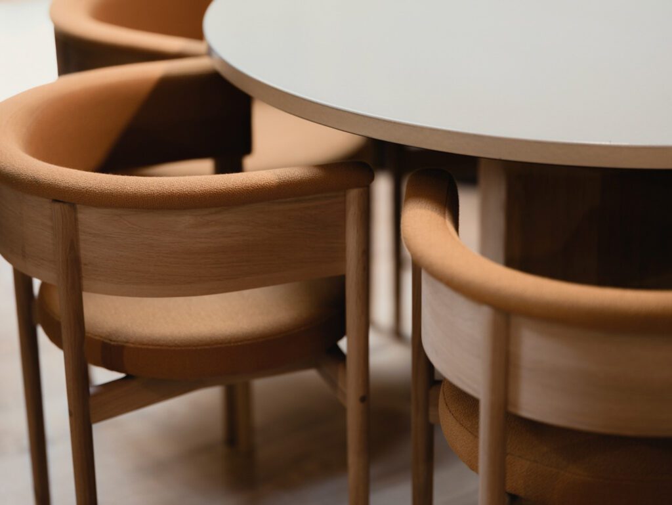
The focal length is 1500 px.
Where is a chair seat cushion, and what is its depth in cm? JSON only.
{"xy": [206, 328], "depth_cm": 228.1}
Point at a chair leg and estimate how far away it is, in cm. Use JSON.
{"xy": [239, 416], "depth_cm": 287.1}
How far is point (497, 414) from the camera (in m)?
1.866
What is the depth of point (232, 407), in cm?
287.7
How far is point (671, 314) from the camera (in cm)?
174.5
